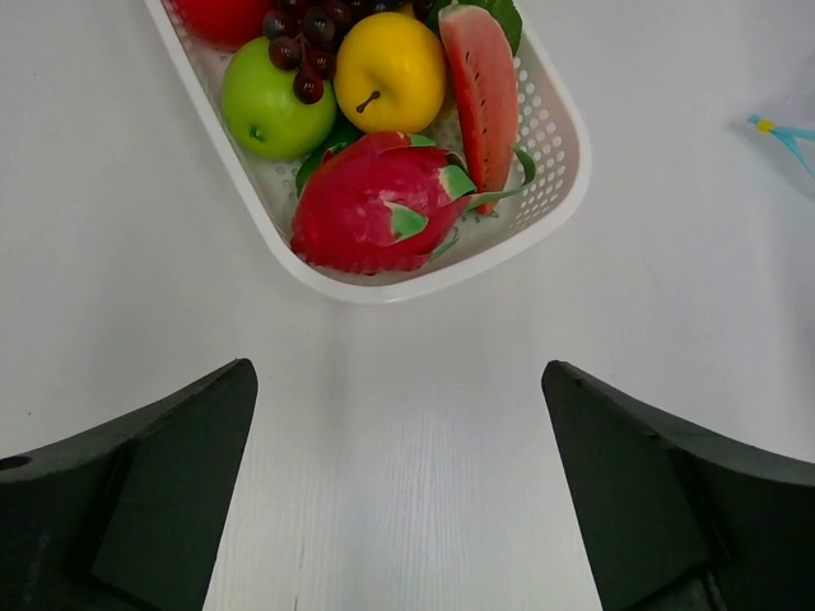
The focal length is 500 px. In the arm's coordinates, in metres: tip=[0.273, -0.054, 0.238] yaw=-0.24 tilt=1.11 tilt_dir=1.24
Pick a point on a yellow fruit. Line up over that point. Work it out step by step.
Yellow fruit: at (391, 64)
Spot straight below the gripper: (350, 405)
Offset right in the image ≈ 0.010 m
Offset up in the image ≈ 0.204 m
Image right, in the arm's axes = (cos(yaw), sin(yaw)) = (cos(-0.24), sin(-0.24)) = (0.971, -0.238)
Image up, in the arm's axes = (-sin(yaw), cos(yaw)) = (0.238, 0.971)
Move = offset right × image right + offset up × image up = 0.010 × (0.971, -0.238) + 0.204 × (0.238, 0.971) = (0.058, 0.196) m
Goal = tip + move = (0.273, -0.054) + (0.058, 0.196) = (0.331, 0.142) m
Length of the move = √(0.058² + 0.196²) = 0.204 m
Lined up already (within 0.02 m)? 0.204 ≥ 0.02, so no
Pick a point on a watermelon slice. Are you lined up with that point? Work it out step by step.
Watermelon slice: at (479, 54)
Spot straight below the gripper: (350, 405)
Offset right in the image ≈ 0.064 m
Offset up in the image ≈ 0.213 m
Image right, in the arm's axes = (cos(yaw), sin(yaw)) = (cos(-0.24), sin(-0.24)) = (0.971, -0.238)
Image up, in the arm's axes = (-sin(yaw), cos(yaw)) = (0.238, 0.971)
Move = offset right × image right + offset up × image up = 0.064 × (0.971, -0.238) + 0.213 × (0.238, 0.971) = (0.113, 0.192) m
Goal = tip + move = (0.273, -0.054) + (0.113, 0.192) = (0.386, 0.138) m
Length of the move = √(0.113² + 0.192²) = 0.223 m
Lined up (within 0.02 m)? 0.223 ≥ 0.02, so no
